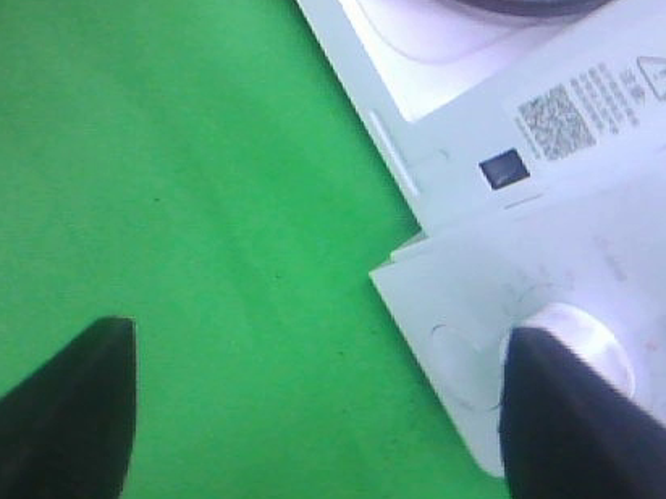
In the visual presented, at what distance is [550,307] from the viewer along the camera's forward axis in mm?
238

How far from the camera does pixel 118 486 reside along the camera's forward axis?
113 mm

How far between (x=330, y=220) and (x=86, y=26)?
12.4 centimetres

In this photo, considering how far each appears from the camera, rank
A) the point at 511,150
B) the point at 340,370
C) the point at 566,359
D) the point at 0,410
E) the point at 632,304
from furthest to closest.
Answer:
the point at 340,370, the point at 511,150, the point at 632,304, the point at 566,359, the point at 0,410

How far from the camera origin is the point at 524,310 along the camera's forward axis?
251 millimetres

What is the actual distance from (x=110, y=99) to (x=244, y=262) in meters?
0.081

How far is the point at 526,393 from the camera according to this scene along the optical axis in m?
0.123

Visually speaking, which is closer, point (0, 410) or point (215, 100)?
point (0, 410)

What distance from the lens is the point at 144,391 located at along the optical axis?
0.290 meters

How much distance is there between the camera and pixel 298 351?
323 millimetres

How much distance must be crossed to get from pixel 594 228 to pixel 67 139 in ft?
0.620

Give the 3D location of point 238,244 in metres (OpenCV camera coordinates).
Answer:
(-0.037, -0.002, 0.317)

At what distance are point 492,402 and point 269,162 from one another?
4.99 inches

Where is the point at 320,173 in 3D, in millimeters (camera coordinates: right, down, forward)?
(-5, -32, 338)

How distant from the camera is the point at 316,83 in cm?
34.4

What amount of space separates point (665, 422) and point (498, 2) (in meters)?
0.188

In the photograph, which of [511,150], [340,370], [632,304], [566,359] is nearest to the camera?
[566,359]

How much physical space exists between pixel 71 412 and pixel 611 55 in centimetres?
17.5

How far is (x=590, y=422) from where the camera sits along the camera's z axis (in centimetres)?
10.2

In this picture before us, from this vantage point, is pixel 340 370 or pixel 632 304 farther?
pixel 340 370

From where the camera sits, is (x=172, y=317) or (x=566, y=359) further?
(x=172, y=317)

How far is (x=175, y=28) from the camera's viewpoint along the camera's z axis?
0.322 metres

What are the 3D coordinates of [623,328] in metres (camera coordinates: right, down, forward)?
(0.078, 0.021, 0.221)
